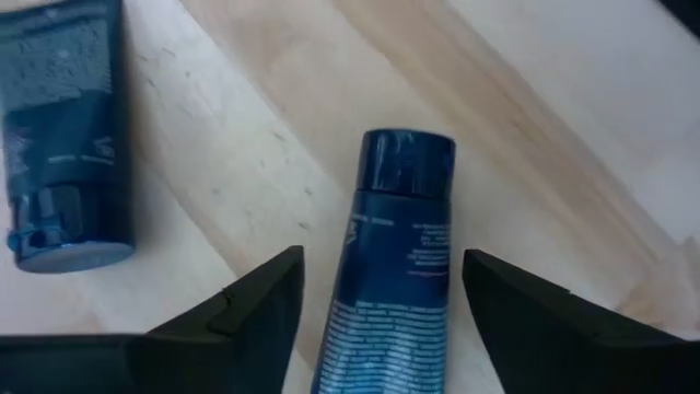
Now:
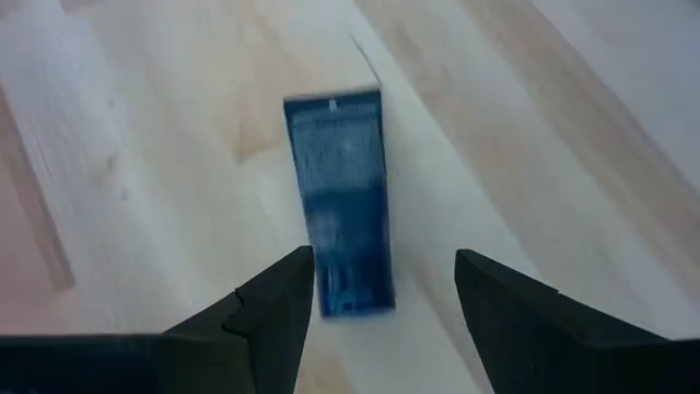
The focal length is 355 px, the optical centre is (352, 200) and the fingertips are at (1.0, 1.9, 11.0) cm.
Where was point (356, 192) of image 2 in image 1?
[66, 104]
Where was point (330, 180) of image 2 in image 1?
[33, 95]
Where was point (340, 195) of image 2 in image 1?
[42, 110]
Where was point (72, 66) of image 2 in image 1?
out of view
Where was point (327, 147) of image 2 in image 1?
[35, 57]
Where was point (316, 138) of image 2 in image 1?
[22, 50]
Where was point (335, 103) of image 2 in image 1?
[56, 10]
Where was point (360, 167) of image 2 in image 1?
[74, 75]
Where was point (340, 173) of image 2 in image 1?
[47, 85]
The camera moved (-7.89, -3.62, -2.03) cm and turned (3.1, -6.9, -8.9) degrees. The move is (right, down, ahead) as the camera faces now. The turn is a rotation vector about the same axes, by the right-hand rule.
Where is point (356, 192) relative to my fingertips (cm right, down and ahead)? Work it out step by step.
Match in image 1: (66, 104)
Lens distortion: small
Without the rotation = (66, 104) rotated by (-3.1, 6.9, 8.9) degrees = (149, 95)
Disparity in x = 149 - 356 = -207 px
Pixels from centre = 149 - 352 = -203 px
Depth = (focal length · move right - pixels from centre · move ahead) / disparity = (355 · (-7.89) - (-203) · (-2.03)) / (-207) = (-2800.95 - 412.09) / (-207) = -3213.04 / (-207) = 15.5 cm
Right of the camera = (x - centre x) · depth / focal length = (356 - 352) · 15.5 / 355 = 0.2 cm
Down from the camera = (y - centre y) · depth / focal length = (192 - 200) · 15.5 / 355 = -0.3 cm
Offset = (right, down, depth) - fingertips = (0.2, -0.3, 15.5) - (1.0, 1.9, 11.0) = (-0.8, -2.2, 4.5) cm
Between the fingers? no
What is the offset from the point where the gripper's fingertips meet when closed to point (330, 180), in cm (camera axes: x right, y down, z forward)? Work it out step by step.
Match in image 1: (33, 95)
Lens distortion: small
Without the rotation = (33, 95) rotated by (-3.1, 6.9, 8.9) degrees = (123, 84)
Disparity in x = 123 - 330 = -207 px
Pixels from centre = 123 - 352 = -229 px
Depth = (focal length · move right - pixels from centre · move ahead) / disparity = (355 · (-7.89) - (-229) · (-2.03)) / (-207) = (-2800.95 - 464.87) / (-207) = -3265.82 / (-207) = 15.8 cm
Right of the camera = (x - centre x) · depth / focal length = (330 - 352) · 15.8 / 355 = -1.0 cm
Down from the camera = (y - centre y) · depth / focal length = (180 - 200) · 15.8 / 355 = -0.9 cm
Offset = (right, down, depth) - fingertips = (-1.0, -0.9, 15.8) - (1.0, 1.9, 11.0) = (-2.0, -2.8, 4.8) cm
Between the fingers? no
